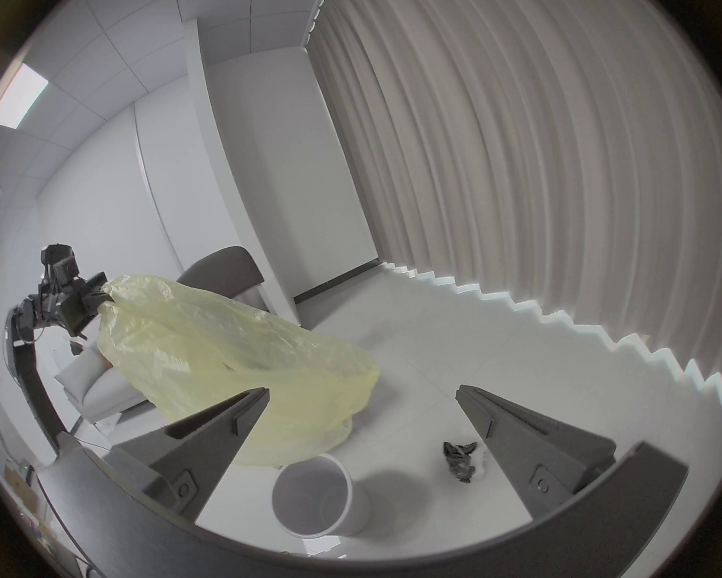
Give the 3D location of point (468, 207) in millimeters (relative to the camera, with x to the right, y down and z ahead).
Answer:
(632, -479, 1058)

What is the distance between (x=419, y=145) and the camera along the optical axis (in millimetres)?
1165

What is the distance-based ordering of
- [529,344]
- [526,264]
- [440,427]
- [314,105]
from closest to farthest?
[440,427]
[529,344]
[526,264]
[314,105]

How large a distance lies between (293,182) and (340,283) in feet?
3.976

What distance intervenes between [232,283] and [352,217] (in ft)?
5.588

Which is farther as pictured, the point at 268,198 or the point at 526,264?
the point at 268,198

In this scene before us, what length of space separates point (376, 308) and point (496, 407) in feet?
4.971

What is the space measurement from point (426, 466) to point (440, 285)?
1292mm

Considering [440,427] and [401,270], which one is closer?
[440,427]

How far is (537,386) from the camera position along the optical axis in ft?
1.874

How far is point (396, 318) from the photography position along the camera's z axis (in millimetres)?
1347

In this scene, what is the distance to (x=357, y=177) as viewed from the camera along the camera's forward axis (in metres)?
2.003

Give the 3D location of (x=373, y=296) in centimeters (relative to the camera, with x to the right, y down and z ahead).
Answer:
(10.8, 6.1, 178.3)

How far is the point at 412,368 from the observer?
0.917 meters

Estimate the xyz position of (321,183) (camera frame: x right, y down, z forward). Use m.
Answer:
(-0.422, -1.122, 1.992)

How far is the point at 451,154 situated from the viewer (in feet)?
3.312

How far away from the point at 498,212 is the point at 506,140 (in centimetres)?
38.3

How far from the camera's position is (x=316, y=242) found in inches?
83.23

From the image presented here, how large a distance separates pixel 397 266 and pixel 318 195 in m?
1.116

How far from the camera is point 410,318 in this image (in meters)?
1.297

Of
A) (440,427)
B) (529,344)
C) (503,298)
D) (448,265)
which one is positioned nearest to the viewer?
(440,427)

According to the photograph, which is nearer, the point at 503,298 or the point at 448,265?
the point at 503,298

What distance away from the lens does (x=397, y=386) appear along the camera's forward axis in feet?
2.782
